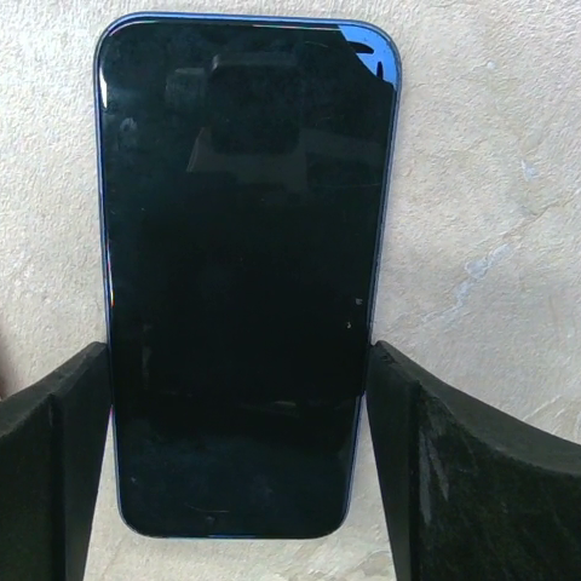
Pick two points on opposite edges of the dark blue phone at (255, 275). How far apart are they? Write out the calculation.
Actual span ≈ 7.2 cm
Edges: (103, 275), (377, 275)
Span in the image = 377 − 103 = 274 px
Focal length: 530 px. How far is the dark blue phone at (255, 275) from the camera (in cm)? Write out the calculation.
Distance = focal length × actual span ÷ span in the image = 530 × 7.2 ÷ 274 = 13.9 cm
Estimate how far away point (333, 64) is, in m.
0.121
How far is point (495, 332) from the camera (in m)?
0.152
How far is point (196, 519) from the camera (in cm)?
16.7
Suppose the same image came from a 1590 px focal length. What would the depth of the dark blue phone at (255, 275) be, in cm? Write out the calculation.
Distance = focal length × actual span ÷ span in the image = 1590 × 7.2 ÷ 274 = 41.8 cm
